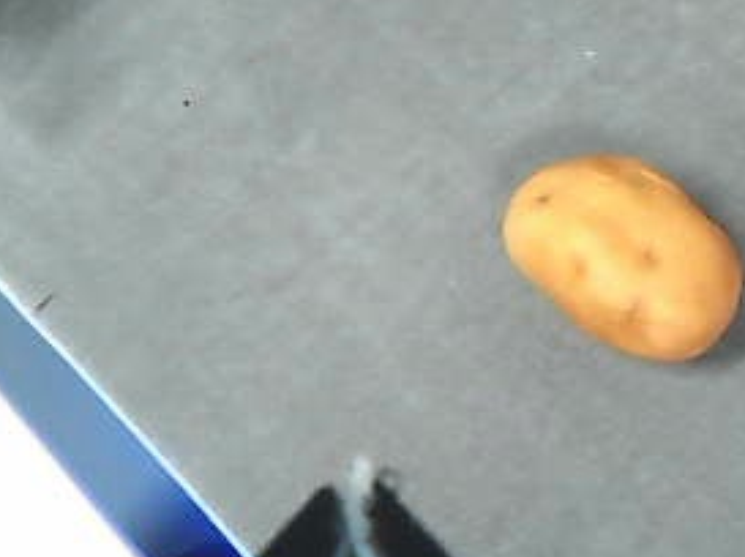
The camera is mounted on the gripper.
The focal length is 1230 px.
The potato: how wide (millimetres)? Reply in plain English.
Maybe 59 millimeters.

How long is the potato physically (millimetres)? Reply in plain English.
88 millimeters, roughly.

How far away from the viewer does the potato sit (millimetres)? Reply in plain English.
Looks like 431 millimeters.

